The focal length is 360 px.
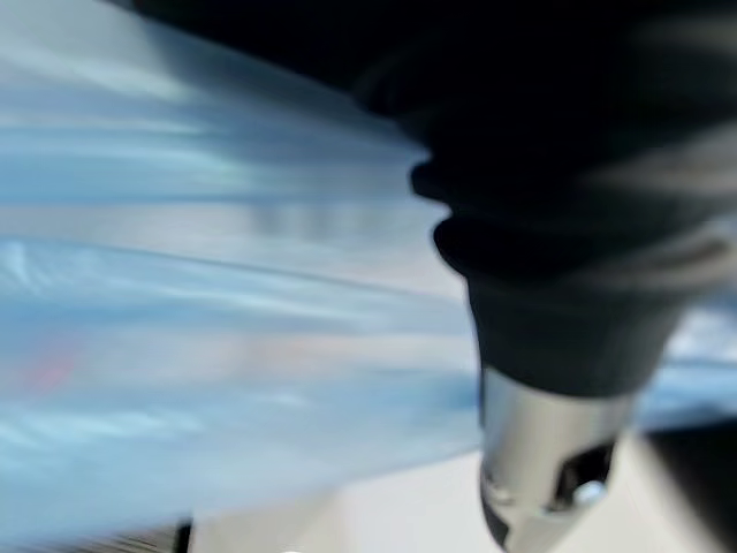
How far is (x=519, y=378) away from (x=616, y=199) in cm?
9.5

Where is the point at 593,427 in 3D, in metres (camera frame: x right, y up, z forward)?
(0.089, -0.054, 0.148)

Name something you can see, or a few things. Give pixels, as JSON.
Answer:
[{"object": "dark ribbed cover", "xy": [552, 242]}]

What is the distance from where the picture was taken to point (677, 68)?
0.10 m

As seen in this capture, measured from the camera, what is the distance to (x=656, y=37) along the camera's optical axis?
9.8 cm

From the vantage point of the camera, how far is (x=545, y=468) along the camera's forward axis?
0.546 ft

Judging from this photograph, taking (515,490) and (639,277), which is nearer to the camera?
(639,277)

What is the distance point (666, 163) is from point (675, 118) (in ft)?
0.04

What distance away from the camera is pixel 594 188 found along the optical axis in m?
0.09

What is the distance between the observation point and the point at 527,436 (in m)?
0.17

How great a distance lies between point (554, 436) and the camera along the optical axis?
15.8 cm

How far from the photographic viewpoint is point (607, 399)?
13.4cm

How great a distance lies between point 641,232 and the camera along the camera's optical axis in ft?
0.27

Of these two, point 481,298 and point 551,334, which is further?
point 481,298

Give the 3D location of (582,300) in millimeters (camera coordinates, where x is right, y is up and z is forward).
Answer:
(49, -1, 86)

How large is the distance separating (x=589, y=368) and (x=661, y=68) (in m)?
0.09

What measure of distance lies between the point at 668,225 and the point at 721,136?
4.5cm
